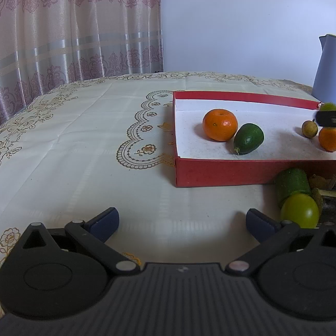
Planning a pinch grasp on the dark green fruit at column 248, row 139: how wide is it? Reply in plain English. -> 3.0 cm wide.
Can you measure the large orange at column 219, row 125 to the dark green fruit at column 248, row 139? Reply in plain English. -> ~3.8 cm
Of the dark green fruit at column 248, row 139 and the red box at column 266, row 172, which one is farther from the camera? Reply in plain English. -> The more distant is the dark green fruit.
